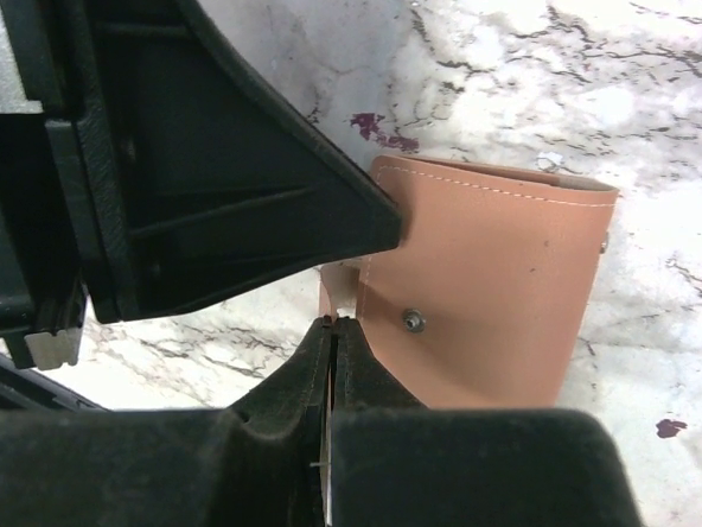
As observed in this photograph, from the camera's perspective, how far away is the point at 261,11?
0.524 feet

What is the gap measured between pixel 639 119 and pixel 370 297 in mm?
97

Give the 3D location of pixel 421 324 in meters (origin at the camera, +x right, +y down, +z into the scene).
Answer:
(0.023, 0.020, 0.154)

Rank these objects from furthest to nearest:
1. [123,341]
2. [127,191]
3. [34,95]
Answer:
[123,341]
[127,191]
[34,95]

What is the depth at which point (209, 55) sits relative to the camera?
96 mm

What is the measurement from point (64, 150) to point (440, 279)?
10.5cm

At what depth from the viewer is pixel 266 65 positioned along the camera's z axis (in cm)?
16.6

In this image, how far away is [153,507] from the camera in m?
0.03

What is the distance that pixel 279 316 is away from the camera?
0.680 feet

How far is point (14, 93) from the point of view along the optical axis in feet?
0.24

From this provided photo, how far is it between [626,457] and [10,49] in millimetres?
215

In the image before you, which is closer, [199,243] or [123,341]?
[199,243]

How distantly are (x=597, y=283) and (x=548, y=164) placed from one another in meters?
0.04

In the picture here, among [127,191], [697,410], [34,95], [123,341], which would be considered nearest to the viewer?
[34,95]

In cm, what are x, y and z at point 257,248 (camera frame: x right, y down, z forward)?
(-2.5, -0.4, 12.7)

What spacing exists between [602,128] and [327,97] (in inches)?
3.49

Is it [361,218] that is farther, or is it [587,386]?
[587,386]

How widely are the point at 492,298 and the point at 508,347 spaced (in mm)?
17

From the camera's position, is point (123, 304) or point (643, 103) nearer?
point (123, 304)

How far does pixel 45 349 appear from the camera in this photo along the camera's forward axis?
0.09m

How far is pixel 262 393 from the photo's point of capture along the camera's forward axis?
8.7 cm

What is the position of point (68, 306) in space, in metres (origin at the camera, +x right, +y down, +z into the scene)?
(-0.056, 0.009, 0.092)

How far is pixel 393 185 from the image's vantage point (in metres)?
0.15
